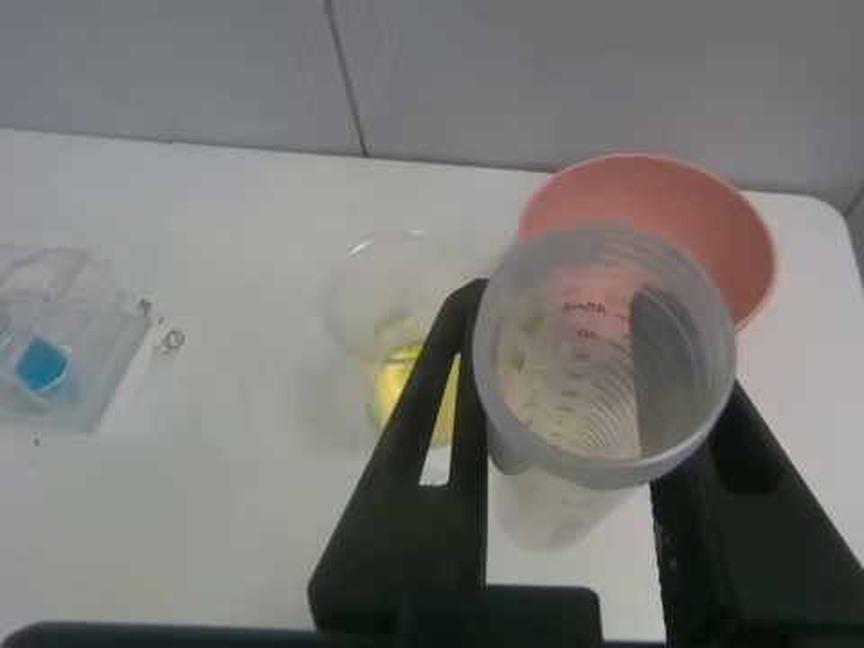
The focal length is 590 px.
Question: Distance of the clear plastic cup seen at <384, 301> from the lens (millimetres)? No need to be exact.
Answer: I'd say 402 mm.

